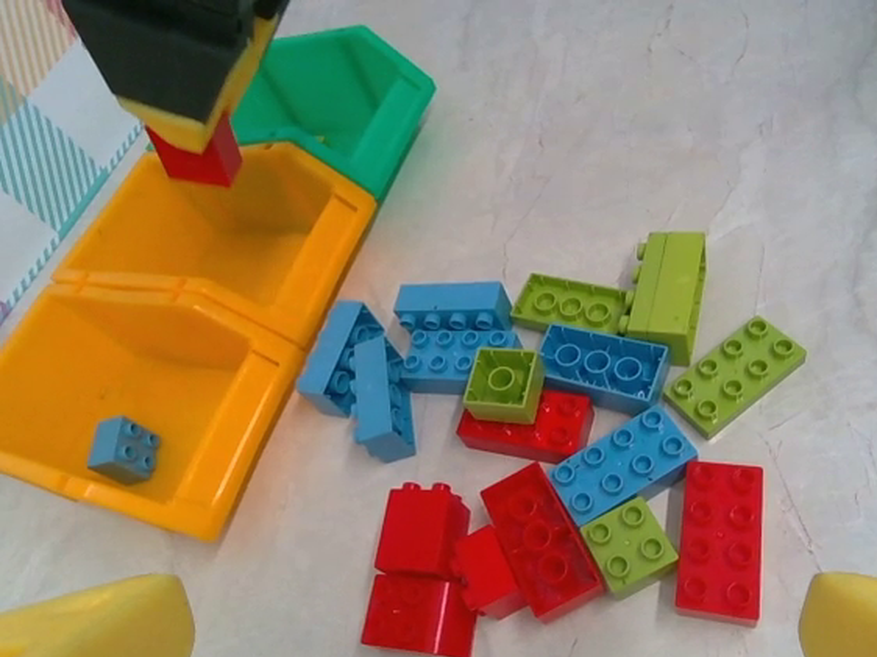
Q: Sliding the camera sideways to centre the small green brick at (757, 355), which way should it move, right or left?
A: Right.
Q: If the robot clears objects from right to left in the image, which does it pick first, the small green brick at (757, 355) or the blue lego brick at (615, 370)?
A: The small green brick.
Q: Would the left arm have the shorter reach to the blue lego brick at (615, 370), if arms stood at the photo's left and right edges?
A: No.
